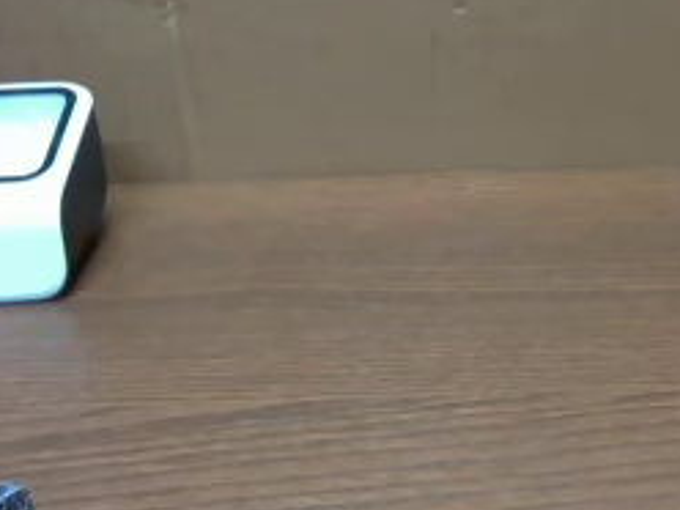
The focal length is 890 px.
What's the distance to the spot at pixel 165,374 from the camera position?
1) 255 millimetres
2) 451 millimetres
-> 2)
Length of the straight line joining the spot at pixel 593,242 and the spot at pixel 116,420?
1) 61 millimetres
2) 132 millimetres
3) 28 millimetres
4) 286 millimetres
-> 4)
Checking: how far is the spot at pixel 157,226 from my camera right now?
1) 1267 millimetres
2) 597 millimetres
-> 2)
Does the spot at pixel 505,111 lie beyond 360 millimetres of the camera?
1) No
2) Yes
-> 2)
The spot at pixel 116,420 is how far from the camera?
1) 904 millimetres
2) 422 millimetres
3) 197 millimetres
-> 2)
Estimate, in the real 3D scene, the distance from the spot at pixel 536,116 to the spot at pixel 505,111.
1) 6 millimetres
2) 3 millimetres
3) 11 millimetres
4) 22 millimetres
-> 4)
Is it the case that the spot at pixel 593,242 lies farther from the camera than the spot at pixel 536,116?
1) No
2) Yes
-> 1)
